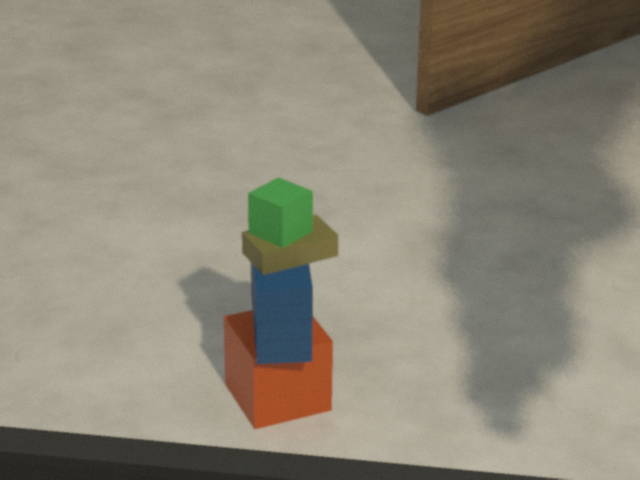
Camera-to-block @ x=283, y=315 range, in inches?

33.2 inches

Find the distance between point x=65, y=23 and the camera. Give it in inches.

56.7 inches

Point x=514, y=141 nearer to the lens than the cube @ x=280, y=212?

no

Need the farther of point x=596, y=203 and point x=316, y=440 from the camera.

point x=596, y=203

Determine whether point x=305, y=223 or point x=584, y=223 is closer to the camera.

point x=305, y=223

